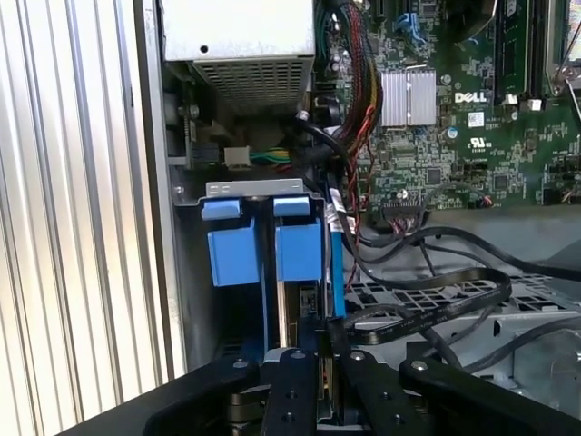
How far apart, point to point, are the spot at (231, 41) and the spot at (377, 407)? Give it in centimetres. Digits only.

14.0

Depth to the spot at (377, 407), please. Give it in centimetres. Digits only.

7.8

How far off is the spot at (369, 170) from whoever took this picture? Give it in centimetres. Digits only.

29.9

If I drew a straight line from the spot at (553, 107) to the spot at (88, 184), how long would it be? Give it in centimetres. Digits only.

40.2

